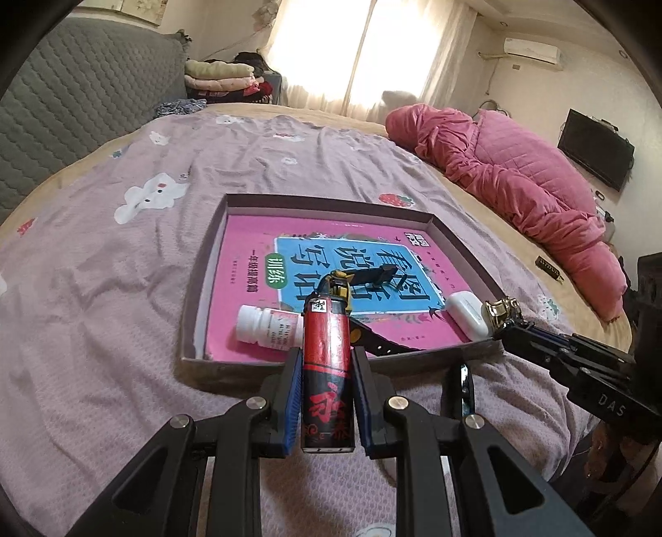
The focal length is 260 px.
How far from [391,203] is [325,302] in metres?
0.375

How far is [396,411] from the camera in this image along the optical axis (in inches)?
2.88

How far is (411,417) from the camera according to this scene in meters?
0.070

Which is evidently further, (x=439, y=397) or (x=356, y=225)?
(x=356, y=225)

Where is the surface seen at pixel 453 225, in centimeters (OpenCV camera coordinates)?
(23.7, -12.1, 43.1)

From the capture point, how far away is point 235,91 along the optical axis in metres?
1.264

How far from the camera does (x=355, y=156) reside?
1.994 feet

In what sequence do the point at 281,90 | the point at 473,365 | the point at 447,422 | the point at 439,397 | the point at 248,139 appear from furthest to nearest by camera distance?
the point at 281,90 > the point at 248,139 > the point at 473,365 > the point at 439,397 > the point at 447,422

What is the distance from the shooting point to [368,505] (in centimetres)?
10.9

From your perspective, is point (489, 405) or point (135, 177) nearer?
point (489, 405)

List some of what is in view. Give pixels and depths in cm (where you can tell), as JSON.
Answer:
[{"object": "bed", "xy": [103, 256]}, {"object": "white earbud case", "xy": [467, 313], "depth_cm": 21.6}, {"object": "flat cardboard box", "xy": [326, 203], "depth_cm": 31.6}, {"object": "shiny gold knob", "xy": [501, 311], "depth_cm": 20.1}, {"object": "pink book", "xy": [352, 256], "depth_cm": 27.5}, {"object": "white pill bottle", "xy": [267, 328], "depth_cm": 15.7}]

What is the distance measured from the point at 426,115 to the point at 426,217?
0.821 m

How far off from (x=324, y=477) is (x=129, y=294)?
0.217 metres

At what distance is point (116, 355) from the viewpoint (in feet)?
0.414

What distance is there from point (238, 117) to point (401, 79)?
2506 mm

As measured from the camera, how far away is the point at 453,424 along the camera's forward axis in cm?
6.8

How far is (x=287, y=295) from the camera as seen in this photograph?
21.5cm

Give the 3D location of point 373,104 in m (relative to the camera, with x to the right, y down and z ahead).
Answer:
(0.512, -2.079, 2.270)
